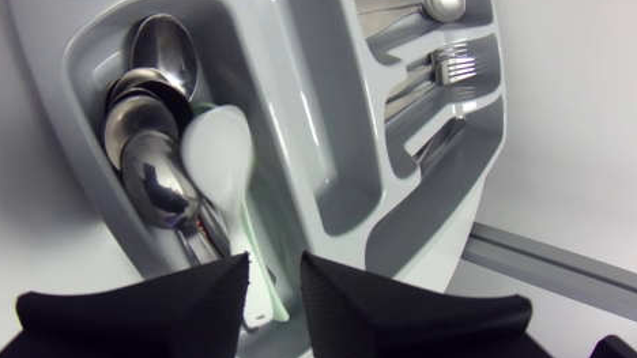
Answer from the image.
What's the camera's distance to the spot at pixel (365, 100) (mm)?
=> 140 mm.
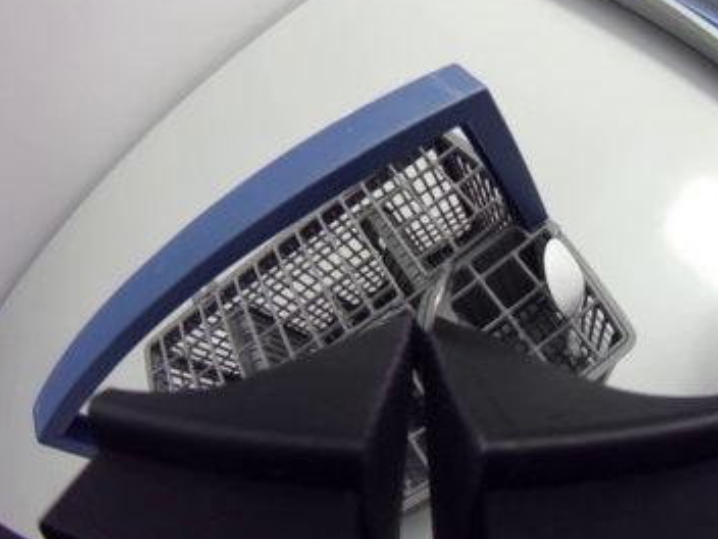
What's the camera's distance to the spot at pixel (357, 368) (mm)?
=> 73 mm.
